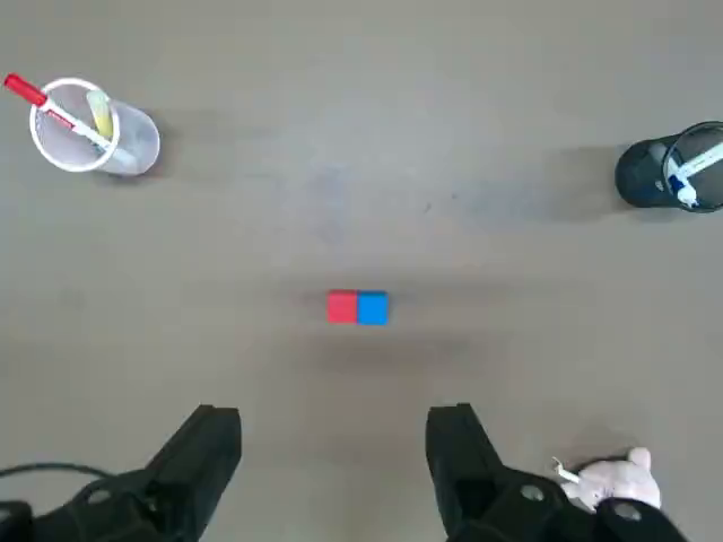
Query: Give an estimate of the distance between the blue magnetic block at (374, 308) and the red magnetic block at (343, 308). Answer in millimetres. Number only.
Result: 36
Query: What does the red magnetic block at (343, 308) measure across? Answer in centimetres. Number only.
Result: 3.5
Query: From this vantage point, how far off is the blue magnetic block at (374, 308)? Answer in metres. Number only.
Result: 0.522
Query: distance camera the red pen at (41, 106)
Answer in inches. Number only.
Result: 16.9
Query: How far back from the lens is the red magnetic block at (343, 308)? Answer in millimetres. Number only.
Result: 522
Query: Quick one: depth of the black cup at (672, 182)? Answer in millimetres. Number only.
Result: 456
